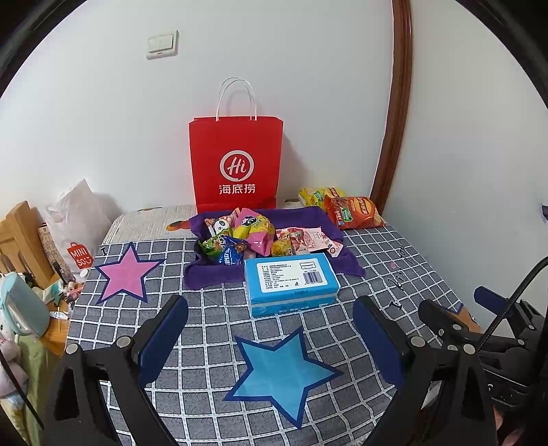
Looking at the point at (228, 224) and the point at (381, 380), the camera sits closer to the point at (381, 380).
The point at (185, 165) appears at a camera distance of 572 mm.
The point at (232, 327) lies at roughly 326 mm from the camera.
The camera is separated from the point at (266, 355) by 289 mm.
